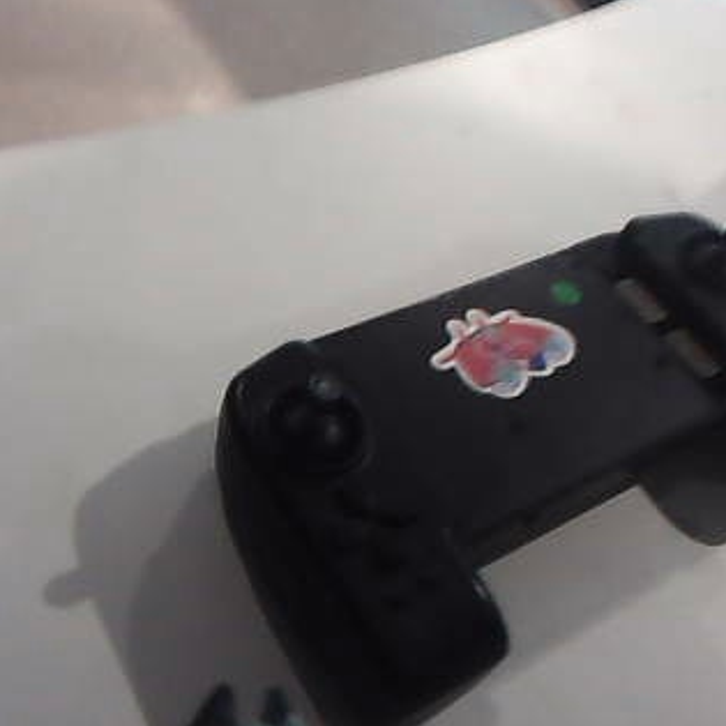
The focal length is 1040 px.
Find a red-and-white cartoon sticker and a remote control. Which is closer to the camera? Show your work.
Red-and-white cartoon sticker: at (501, 351), depth: about 33.4 cm
Remote control: at (404, 445), depth: about 29.7 cm
Depths: 29.7 < 33.4
Answer: remote control
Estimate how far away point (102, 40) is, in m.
1.53
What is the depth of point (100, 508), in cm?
30.1
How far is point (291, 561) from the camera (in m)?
0.27
